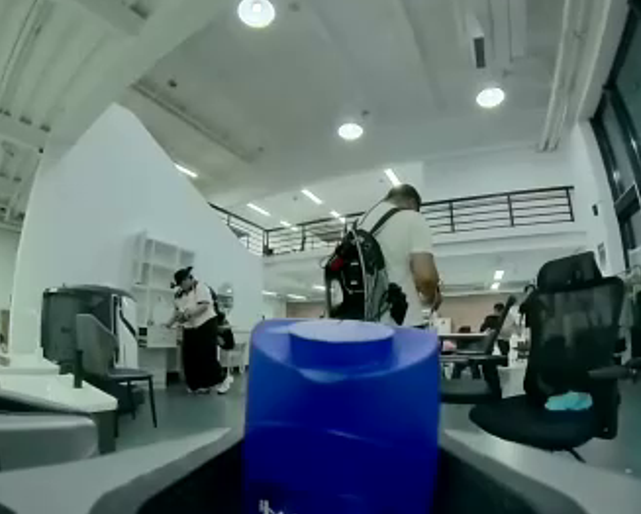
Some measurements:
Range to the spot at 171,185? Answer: It's 3.971 m away.
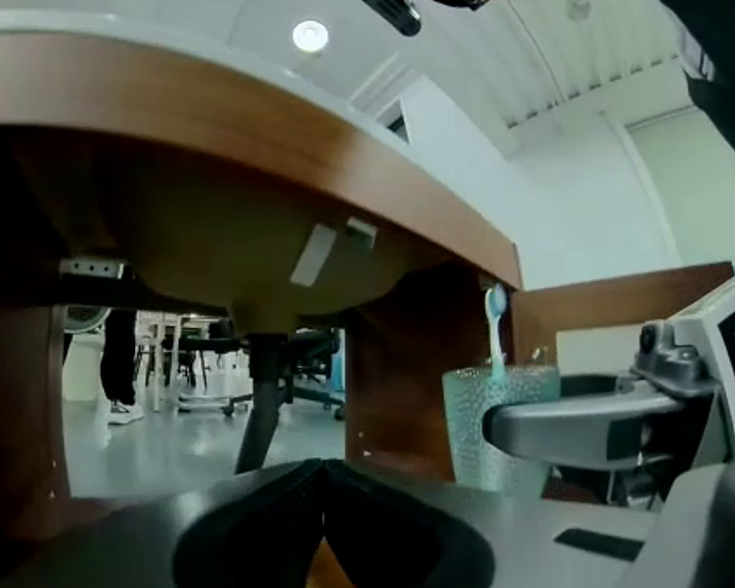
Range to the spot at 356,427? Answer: It's 0.531 m away.
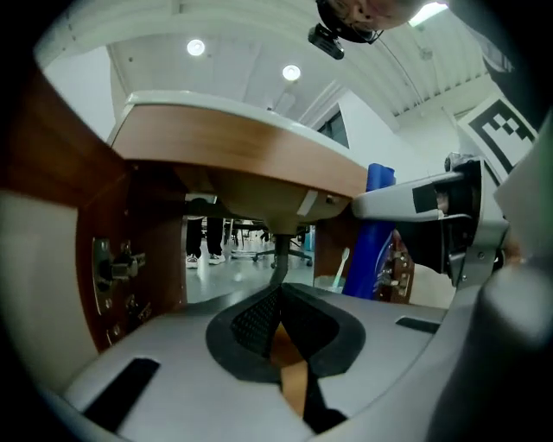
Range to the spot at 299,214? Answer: It's 0.288 m away.
